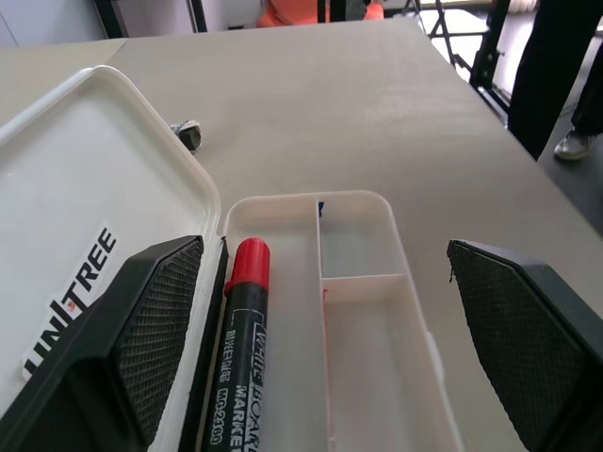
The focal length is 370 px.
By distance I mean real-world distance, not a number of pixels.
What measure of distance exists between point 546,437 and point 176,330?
7.4 centimetres

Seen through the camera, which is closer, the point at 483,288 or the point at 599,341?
the point at 599,341

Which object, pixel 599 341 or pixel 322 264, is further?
pixel 322 264

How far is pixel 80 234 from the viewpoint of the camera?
128mm

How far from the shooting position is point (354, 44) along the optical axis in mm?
490

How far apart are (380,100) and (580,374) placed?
1.093 feet

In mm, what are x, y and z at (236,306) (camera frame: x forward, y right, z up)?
(168, -29, -36)

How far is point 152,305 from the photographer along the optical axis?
0.227ft

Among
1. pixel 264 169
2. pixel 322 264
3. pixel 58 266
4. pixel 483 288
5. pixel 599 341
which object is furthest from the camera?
pixel 264 169

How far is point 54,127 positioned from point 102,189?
2.7 centimetres

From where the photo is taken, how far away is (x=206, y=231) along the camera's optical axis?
0.645ft

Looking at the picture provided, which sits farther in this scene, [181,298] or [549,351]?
[181,298]

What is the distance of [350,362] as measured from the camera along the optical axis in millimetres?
154

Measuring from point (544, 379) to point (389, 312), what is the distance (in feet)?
0.348

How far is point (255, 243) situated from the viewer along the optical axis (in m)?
0.197

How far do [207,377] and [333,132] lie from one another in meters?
0.223

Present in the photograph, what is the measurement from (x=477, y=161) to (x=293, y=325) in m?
0.190

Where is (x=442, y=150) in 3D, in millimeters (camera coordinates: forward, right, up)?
(284, 109, 59)

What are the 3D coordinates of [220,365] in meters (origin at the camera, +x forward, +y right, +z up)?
(0.150, -0.033, -0.057)

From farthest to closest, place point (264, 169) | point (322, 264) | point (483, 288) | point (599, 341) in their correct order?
point (264, 169)
point (322, 264)
point (483, 288)
point (599, 341)

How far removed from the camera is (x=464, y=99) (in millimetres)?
350

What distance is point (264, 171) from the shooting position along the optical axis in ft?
0.887

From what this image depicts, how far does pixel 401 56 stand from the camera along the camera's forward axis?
17.58 inches
